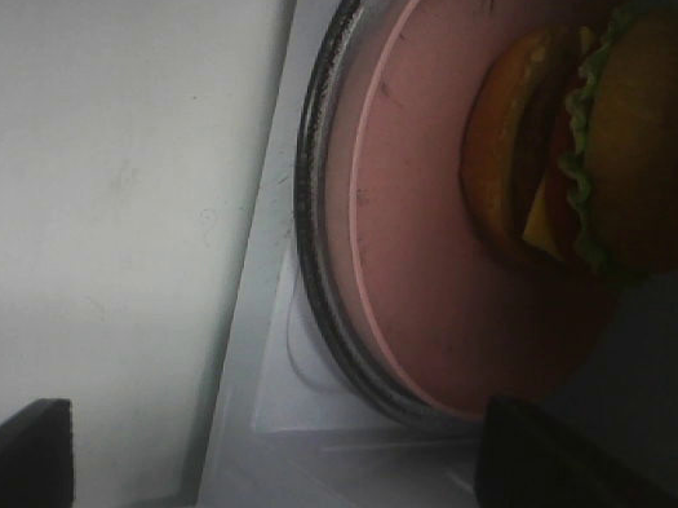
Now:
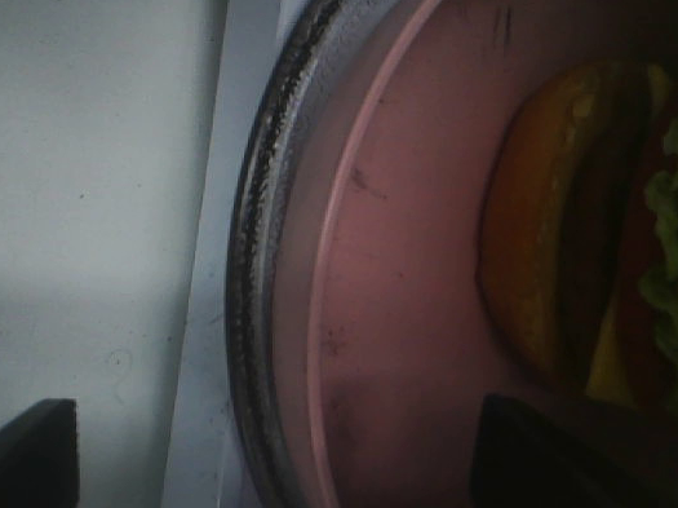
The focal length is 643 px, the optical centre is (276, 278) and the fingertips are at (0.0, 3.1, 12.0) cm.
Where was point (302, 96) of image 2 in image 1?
[353, 30]
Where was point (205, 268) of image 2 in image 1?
[276, 149]
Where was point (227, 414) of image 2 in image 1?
[289, 237]
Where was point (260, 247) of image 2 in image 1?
[319, 126]
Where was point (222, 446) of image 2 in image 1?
[284, 257]
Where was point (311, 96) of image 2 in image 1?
[358, 32]
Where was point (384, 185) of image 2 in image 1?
[400, 97]
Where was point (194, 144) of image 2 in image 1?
[270, 68]
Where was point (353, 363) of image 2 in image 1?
[374, 213]
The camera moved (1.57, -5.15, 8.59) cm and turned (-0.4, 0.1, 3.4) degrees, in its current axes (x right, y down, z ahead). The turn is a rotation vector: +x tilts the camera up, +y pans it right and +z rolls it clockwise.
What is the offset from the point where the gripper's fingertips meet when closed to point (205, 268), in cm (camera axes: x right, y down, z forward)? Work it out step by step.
Match in image 1: (276, 149)
Lens distortion: small
With the camera's turn undone = (276, 149) rotated by (0.4, -0.1, -3.4) degrees = (267, 145)
Shift in y = 145 - 268 = -123 px
Pixels from centre = 145 - 278 = -133 px
Depth = (focal length * move down - pixels from centre * move ahead) / shift = (643 * (-5.15) - (-133) * 8.59) / (-123) = (-3311.45 - (-1142.47)) / (-123) = -2168.98 / (-123) = 17.6 cm
Right of the camera = (x - centre x) * depth / focal length = (205 - 276) * 17.6 / 643 = -1.9 cm
Down from the camera = (y - centre y) * depth / focal length = (268 - 278) * 17.6 / 643 = -0.3 cm
Offset = (right, down, depth) - fingertips = (-1.9, -0.3, 17.6) - (0.0, 3.1, 12.0) = (-1.9, -3.4, 5.6) cm
Between the fingers? no
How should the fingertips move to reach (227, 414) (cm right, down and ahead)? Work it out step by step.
Match in image 1: (289, 237)
Lens distortion: small
With the camera's turn undone = (289, 237) rotated by (0.4, -0.1, -3.4) degrees = (285, 232)
Shift in y = 232 - 414 = -182 px
Pixels from centre = 232 - 278 = -46 px
Depth = (focal length * move down - pixels from centre * move ahead) / shift = (643 * (-5.15) - (-46) * 8.59) / (-182) = (-3311.45 - (-395.14)) / (-182) = -2916.31 / (-182) = 16.0 cm
Right of the camera = (x - centre x) * depth / focal length = (227 - 276) * 16.0 / 643 = -1.2 cm
Down from the camera = (y - centre y) * depth / focal length = (414 - 278) * 16.0 / 643 = 3.4 cm
Offset = (right, down, depth) - fingertips = (-1.2, 3.4, 16.0) - (0.0, 3.1, 12.0) = (-1.2, 0.3, 4.0) cm
Between the fingers? no
